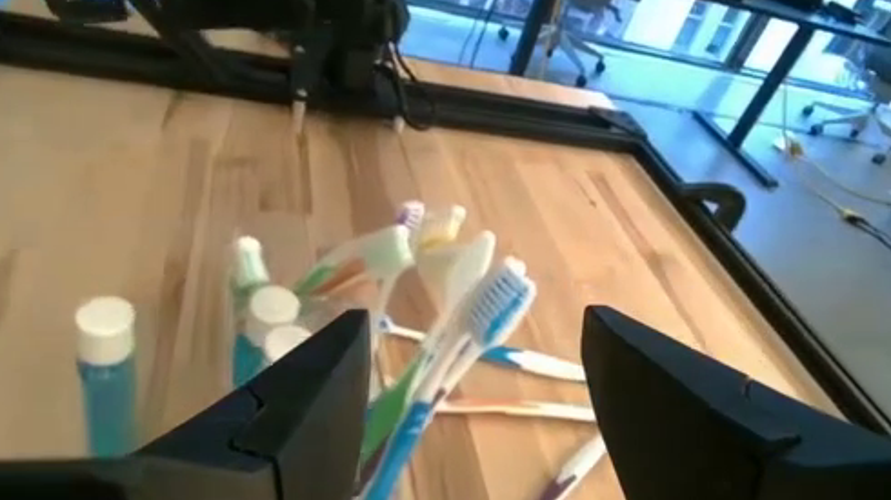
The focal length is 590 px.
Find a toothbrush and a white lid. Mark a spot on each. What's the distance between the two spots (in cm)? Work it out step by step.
Toothbrush: pixel (586, 457), depth ≈ 35.9 cm
White lid: pixel (104, 317), depth ≈ 24.4 cm
Offset across the image ≈ 25.4 cm
Depth offset = 35.9 − 24.4 = 11.5 cm
Distance = √(offset across the image² + depth offset²) = √(25.4² + 11.5²) = 27.9 cm
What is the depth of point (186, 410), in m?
0.320
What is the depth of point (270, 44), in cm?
68.2
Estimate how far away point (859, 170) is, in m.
3.510
